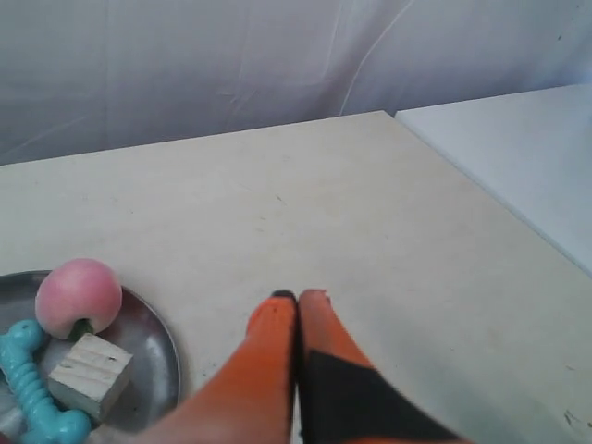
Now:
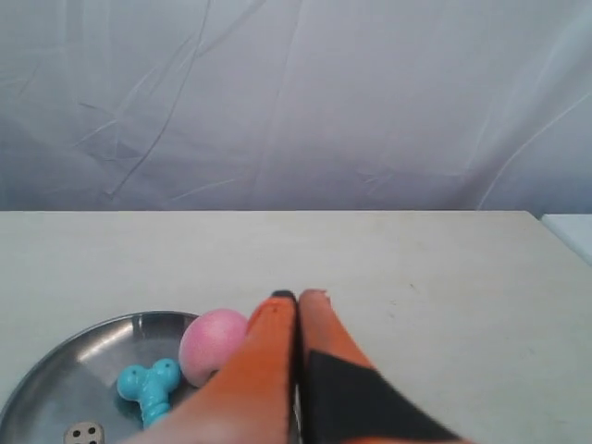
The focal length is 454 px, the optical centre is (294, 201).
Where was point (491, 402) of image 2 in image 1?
[353, 287]
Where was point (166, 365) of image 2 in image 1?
[24, 327]
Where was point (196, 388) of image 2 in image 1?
[63, 340]
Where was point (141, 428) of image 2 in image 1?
[8, 392]
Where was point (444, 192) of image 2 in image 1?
[307, 102]
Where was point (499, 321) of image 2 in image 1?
[359, 215]
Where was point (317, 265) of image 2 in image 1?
[184, 196]
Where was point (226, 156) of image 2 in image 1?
[63, 94]
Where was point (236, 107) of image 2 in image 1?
[60, 36]
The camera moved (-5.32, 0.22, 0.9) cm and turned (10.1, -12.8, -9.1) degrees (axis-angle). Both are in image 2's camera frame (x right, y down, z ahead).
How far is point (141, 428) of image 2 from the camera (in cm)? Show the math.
In image 1: (8, 392)
Lens distortion: small
With the camera's turn undone = (8, 392) rotated by (-10.1, 12.8, 9.1) degrees = (87, 425)
Parallax in x = 87 − 141 = -54 px
Pixels from centre = 87 − 294 = -207 px
Depth = (focal length × move right − pixels from centre × move ahead) ÷ parallax = (454 × (-5.32) − (-207) × 0.9) ÷ (-54) = (-2415.28 − (-186.3)) ÷ (-54) = -2228.98 ÷ (-54) = 41.3 cm
